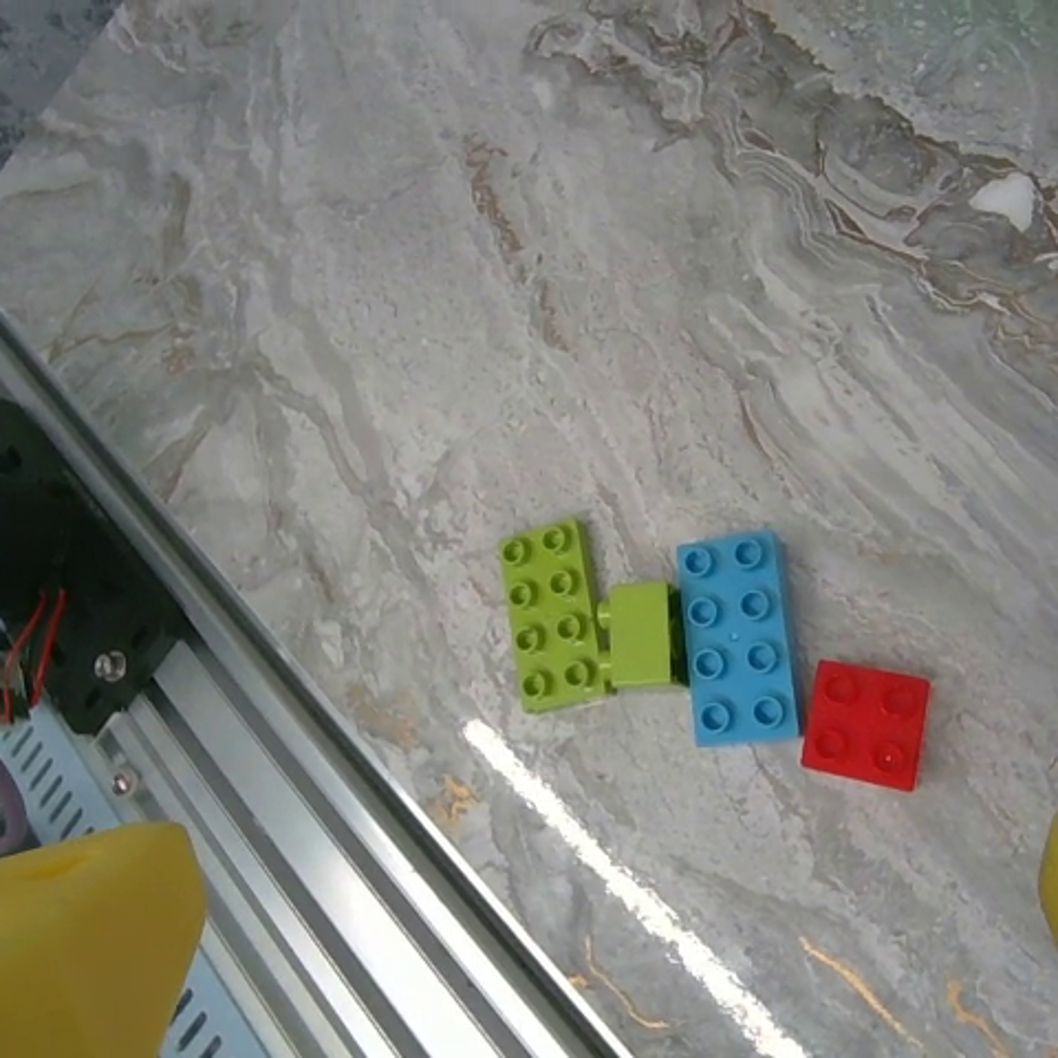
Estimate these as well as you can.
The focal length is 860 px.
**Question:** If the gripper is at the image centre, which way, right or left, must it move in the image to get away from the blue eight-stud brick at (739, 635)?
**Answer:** left

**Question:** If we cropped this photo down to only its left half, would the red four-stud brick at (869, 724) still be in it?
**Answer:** no

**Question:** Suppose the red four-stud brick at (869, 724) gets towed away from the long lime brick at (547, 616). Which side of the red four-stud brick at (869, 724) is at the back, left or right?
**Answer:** left

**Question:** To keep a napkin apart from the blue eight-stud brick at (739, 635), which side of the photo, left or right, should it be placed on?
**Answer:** left

